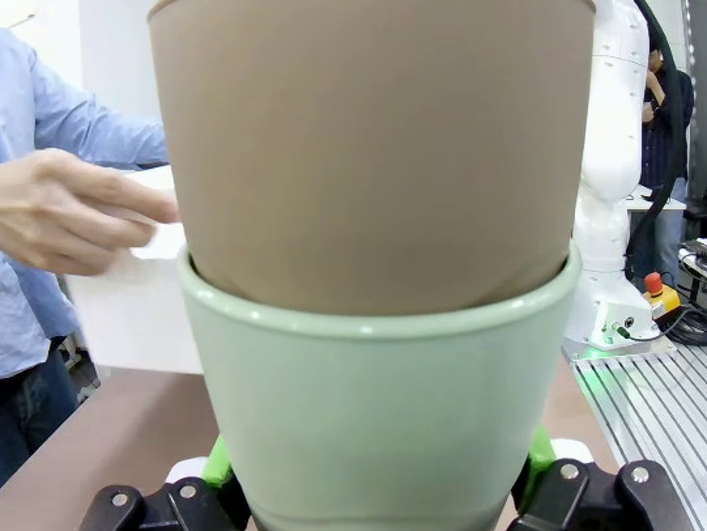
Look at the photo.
Can you measure the green cup @ (383, 428) to point (575, 403)?
a. 19.2 inches
b. 36.1 inches

a.

What's the distance between point (84, 425) and the tan cup @ (370, 140)?
a. 31.4 inches
b. 22.2 inches

b.

How much more depth does point (575, 403) have than point (414, 339)?
a. 7.5 inches
b. 16.1 inches

b.

point (3, 285) further from lens than the green cup @ (383, 428)
a. No
b. Yes

b.

